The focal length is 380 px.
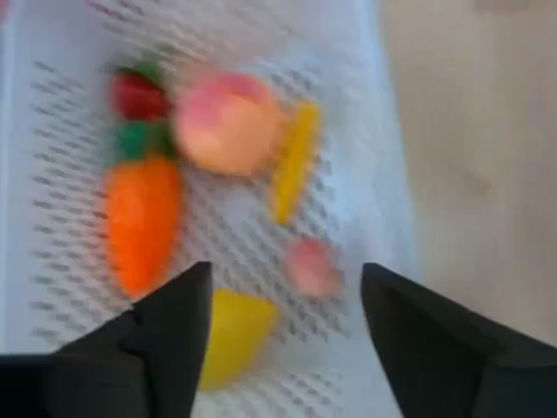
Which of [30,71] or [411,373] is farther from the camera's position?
[30,71]

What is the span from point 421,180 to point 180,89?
0.469 ft

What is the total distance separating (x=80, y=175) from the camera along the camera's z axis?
0.188 m

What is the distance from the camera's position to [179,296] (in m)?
0.079

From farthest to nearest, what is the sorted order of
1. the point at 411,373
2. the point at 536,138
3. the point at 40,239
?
1. the point at 536,138
2. the point at 40,239
3. the point at 411,373

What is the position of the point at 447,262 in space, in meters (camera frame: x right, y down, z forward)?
(0.086, 0.028, 0.196)

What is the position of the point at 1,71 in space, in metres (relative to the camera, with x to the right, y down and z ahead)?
(-0.117, -0.058, 0.151)

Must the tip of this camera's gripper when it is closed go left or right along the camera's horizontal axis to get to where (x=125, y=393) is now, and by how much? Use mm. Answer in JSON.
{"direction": "left", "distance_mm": 24}

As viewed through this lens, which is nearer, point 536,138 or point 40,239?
point 40,239

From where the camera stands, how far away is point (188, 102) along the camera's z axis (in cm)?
17.9

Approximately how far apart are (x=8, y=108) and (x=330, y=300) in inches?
6.90

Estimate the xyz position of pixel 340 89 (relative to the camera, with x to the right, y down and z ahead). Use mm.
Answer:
(34, -66, 212)

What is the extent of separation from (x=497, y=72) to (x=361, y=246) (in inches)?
4.69

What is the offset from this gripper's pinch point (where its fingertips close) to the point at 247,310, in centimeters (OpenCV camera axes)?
(-1.8, 3.0, 7.6)

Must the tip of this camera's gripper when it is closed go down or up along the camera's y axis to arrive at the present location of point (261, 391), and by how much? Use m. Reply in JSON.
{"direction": "down", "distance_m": 0.077}

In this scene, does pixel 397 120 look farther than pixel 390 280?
Yes

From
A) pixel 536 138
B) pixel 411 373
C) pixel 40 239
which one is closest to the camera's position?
pixel 411 373

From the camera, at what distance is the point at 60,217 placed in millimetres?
171

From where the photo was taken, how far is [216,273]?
211mm

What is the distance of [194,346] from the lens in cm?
8.3

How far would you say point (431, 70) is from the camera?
0.711ft

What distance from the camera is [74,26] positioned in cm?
17.6

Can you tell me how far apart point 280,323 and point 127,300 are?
0.278 ft

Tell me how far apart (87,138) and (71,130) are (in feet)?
0.039

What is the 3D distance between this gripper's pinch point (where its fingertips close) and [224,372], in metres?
0.095

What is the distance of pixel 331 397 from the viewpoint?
0.190m
